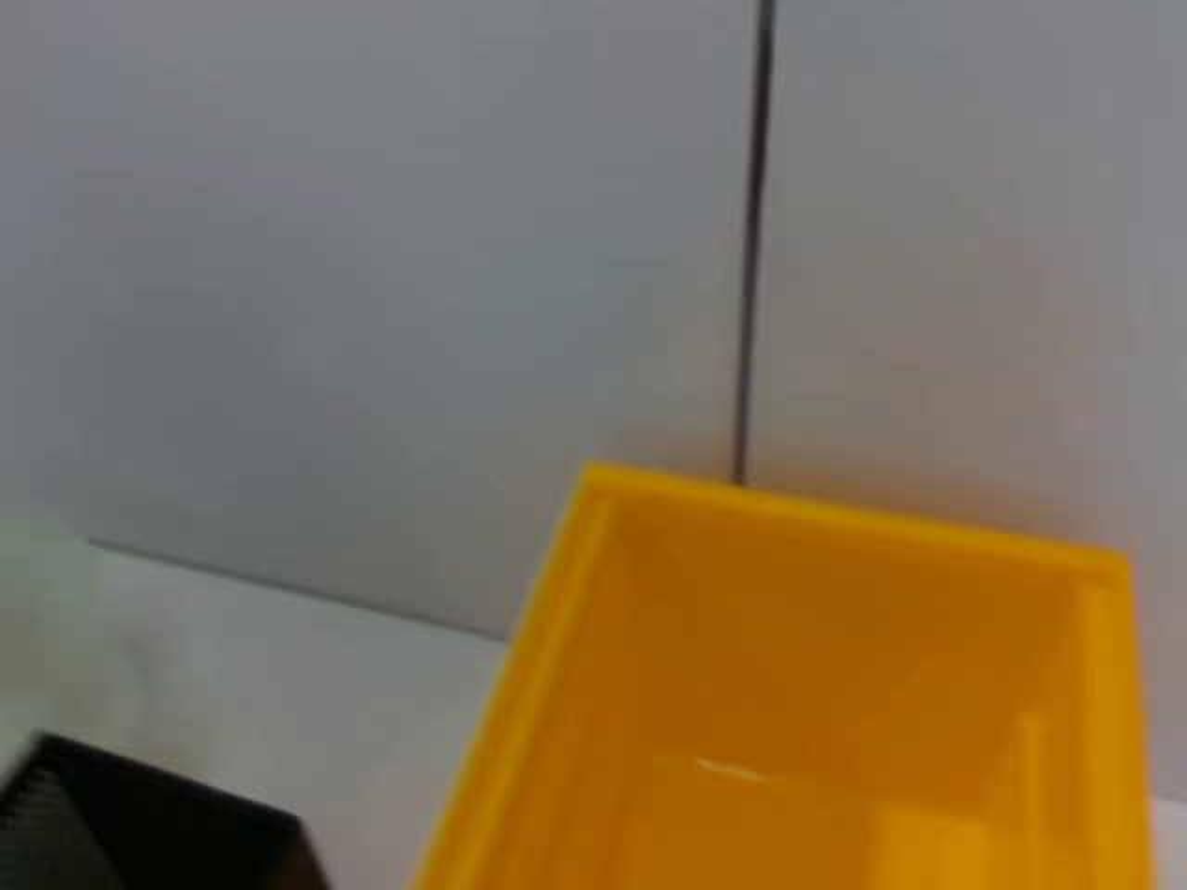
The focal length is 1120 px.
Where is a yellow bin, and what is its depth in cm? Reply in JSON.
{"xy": [796, 724], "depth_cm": 34.6}
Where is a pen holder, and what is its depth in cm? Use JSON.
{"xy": [114, 824], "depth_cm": 27.5}
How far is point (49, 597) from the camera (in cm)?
39.1
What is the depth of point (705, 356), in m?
0.30
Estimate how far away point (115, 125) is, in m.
0.31
